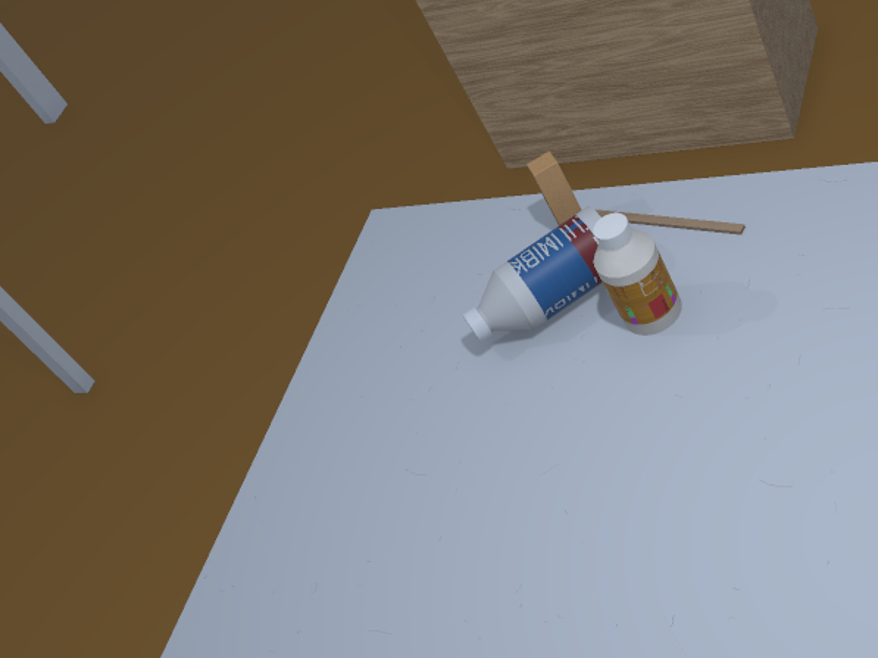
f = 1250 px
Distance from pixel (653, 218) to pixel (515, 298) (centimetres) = 16.8 centimetres
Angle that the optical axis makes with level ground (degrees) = 41°
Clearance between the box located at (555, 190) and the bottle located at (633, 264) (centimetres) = 11.5 centimetres
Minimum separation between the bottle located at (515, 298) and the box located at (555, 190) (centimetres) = 2.8 centimetres
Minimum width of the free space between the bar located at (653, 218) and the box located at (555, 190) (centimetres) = 0.6 centimetres
